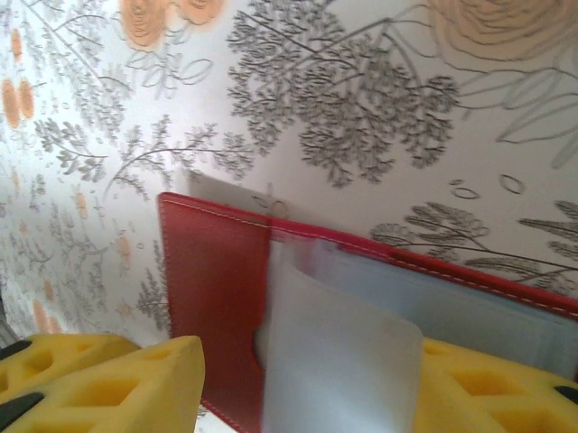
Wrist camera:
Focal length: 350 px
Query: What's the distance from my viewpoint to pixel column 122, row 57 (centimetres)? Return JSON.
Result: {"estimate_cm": 17.4}
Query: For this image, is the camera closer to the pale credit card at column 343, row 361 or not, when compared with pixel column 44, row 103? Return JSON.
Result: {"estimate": true}
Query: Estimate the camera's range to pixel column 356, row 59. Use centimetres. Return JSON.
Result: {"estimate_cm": 9.9}
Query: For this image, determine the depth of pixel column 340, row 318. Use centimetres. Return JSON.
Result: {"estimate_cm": 10.9}
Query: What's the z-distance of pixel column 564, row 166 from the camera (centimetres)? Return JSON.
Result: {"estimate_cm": 7.5}
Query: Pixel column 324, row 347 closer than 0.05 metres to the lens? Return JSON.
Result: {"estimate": false}
